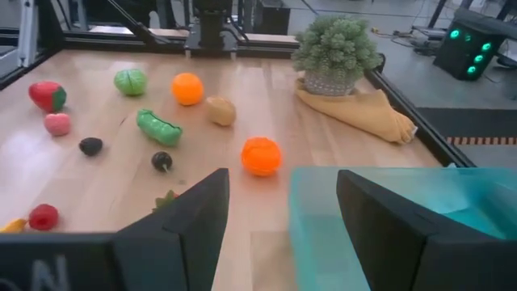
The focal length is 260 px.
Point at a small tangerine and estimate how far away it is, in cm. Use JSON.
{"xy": [186, 85], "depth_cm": 43.8}
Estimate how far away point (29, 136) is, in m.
0.368
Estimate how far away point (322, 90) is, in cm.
46.8
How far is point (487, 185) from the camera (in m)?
0.294
